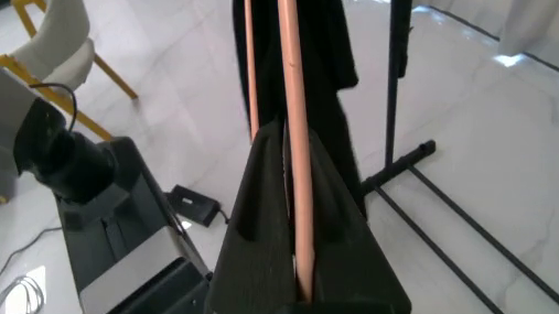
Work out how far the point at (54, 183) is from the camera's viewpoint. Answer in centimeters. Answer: Roughly 45.6 cm.
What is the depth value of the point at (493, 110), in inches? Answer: About 53.9 in from the camera.
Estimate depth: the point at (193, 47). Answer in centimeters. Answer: It's roughly 198.0 cm from the lens.
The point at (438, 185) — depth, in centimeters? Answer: The depth is 124.1 cm.
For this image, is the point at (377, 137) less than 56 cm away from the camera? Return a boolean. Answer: False
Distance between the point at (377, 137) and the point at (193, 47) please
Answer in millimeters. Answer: Close to 1176 mm.
